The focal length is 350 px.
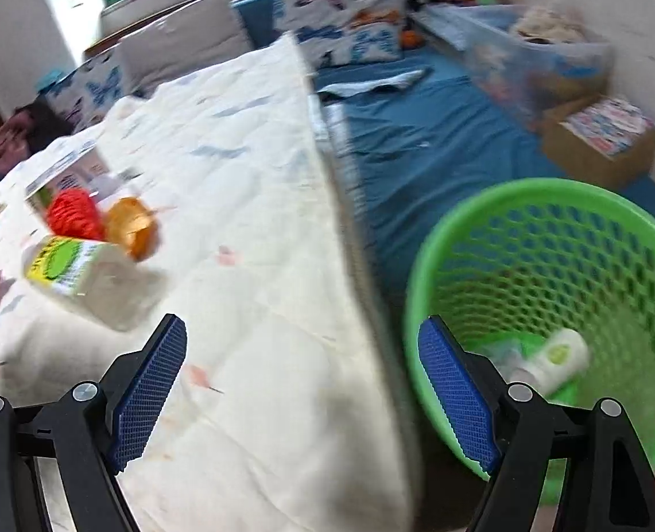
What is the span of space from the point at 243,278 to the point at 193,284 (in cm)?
4.0

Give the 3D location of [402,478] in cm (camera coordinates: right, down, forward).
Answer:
(3.6, 10.0, 14.2)

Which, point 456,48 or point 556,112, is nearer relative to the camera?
point 556,112

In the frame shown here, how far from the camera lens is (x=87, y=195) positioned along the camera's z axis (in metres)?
0.28

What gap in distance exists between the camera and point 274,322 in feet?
0.69

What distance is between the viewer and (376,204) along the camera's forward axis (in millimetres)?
718

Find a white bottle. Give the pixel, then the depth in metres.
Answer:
(555, 361), 0.331 metres

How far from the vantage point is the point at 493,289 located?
36.2 cm

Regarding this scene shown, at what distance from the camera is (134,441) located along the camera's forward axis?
7.1 cm

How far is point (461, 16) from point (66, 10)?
2.14m

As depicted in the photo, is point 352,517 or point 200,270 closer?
point 352,517

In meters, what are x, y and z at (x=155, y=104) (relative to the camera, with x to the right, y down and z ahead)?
(-0.302, -0.281, 0.523)

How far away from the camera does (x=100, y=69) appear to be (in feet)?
4.21

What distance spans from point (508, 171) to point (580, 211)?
46.2 cm

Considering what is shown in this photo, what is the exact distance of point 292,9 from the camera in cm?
123.4

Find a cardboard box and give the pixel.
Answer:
(604,143)

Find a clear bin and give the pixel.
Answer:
(529, 51)

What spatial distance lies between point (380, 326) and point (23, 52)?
96.36 inches

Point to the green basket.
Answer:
[644, 223]

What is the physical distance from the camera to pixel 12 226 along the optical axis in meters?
0.39

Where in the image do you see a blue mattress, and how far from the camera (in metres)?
(443, 143), 0.789 metres
